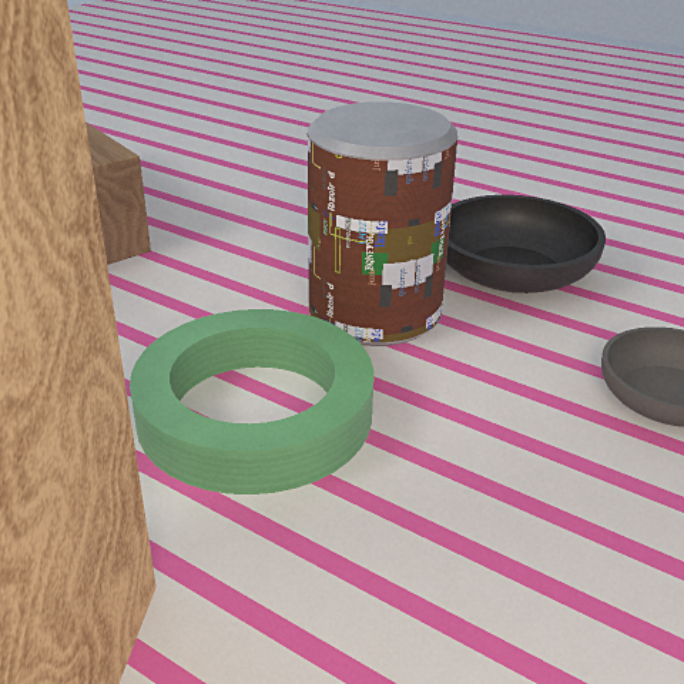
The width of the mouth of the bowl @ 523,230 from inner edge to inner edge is 9.1 cm.
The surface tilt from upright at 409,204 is 0 deg.
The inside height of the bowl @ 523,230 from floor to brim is 2.6 cm.
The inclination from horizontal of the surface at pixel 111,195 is 90 deg.
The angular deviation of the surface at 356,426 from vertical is 0 deg.
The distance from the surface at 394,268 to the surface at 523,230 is 16.0 cm.
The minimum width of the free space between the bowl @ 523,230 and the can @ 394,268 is 1.4 cm.
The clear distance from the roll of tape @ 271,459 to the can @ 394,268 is 1.7 cm.
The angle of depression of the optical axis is 33 deg.
